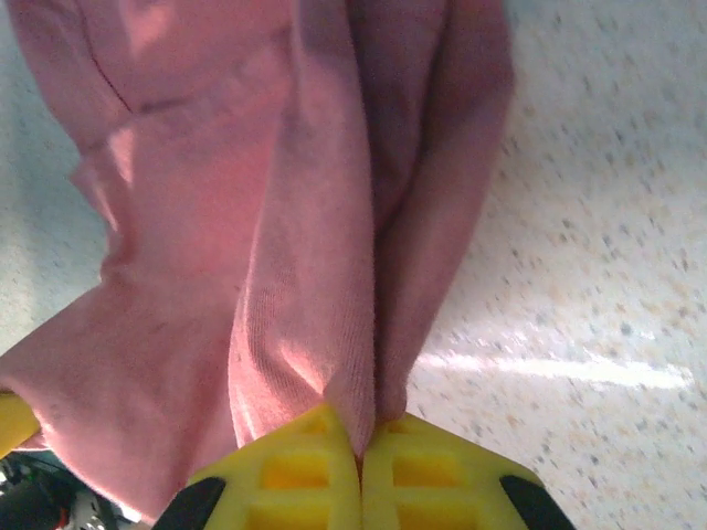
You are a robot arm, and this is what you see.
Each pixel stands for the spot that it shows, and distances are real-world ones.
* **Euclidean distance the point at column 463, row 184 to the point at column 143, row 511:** 18.7 cm
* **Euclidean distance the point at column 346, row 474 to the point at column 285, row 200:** 8.7 cm
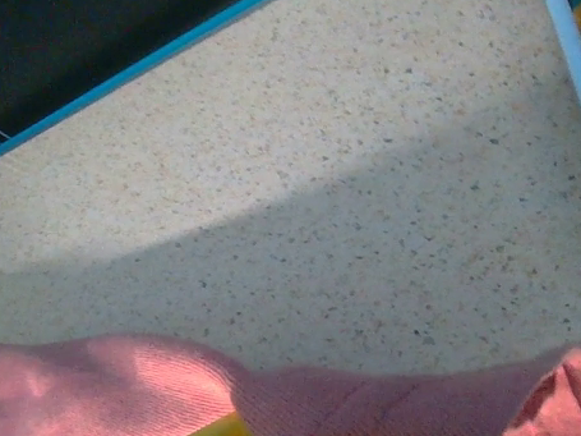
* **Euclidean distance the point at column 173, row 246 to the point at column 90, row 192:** 12.6 cm
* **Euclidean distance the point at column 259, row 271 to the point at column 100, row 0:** 28.7 cm
